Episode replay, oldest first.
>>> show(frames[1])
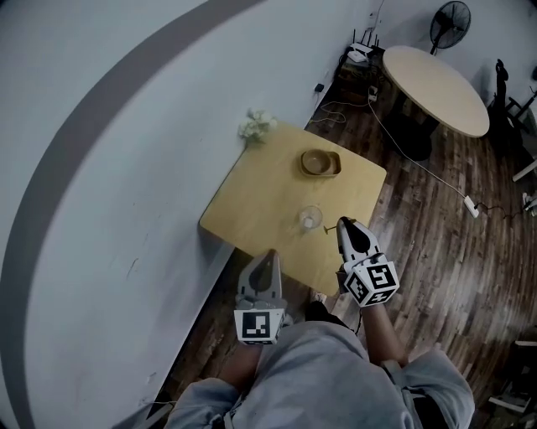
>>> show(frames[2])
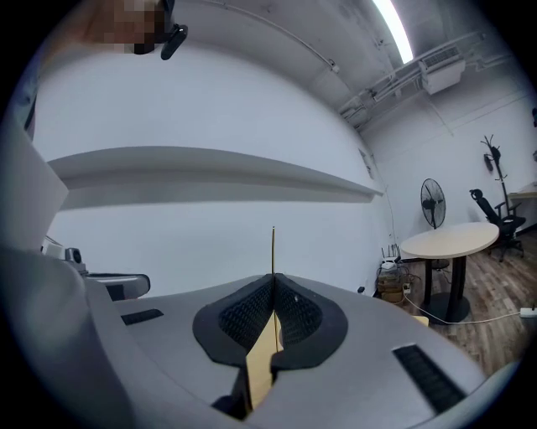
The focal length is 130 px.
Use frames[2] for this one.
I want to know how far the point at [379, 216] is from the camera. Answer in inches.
71 in
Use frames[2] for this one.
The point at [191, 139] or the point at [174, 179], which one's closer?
the point at [191, 139]
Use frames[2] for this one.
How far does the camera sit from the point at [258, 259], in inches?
23 in
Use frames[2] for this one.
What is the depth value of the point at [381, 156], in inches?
79 in
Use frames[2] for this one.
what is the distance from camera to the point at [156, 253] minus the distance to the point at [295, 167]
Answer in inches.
-12 in
